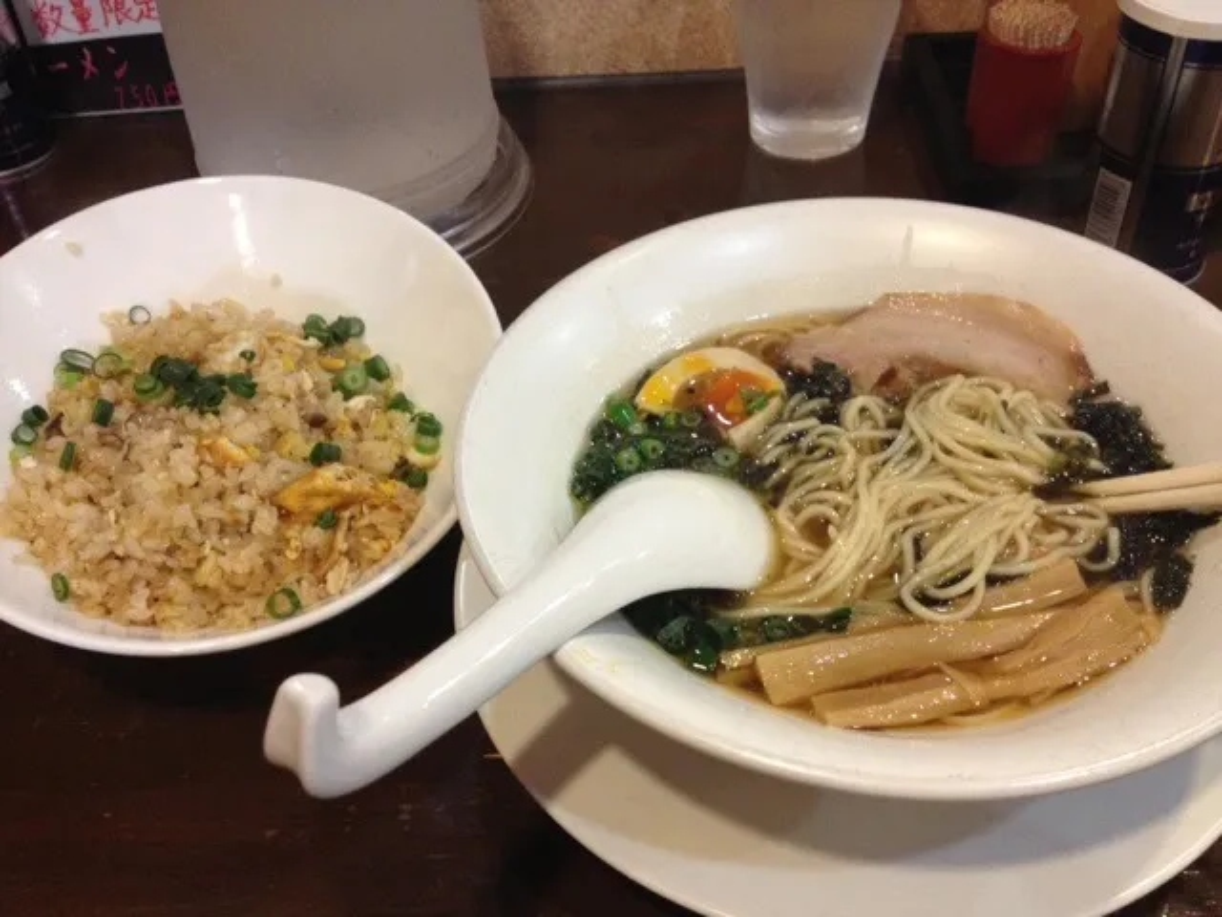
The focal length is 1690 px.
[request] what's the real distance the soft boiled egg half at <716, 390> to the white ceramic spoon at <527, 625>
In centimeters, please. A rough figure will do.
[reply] Approximately 16 centimeters
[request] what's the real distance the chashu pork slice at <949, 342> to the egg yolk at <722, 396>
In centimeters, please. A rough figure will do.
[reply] Approximately 8 centimeters
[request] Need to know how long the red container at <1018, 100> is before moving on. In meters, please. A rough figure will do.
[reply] Approximately 0.06 meters
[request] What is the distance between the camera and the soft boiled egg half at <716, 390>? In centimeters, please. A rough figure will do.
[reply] Approximately 57 centimeters
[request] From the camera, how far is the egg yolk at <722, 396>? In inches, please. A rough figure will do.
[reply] Approximately 22 inches
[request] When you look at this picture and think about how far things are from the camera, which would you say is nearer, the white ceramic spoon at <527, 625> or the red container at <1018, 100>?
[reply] The white ceramic spoon
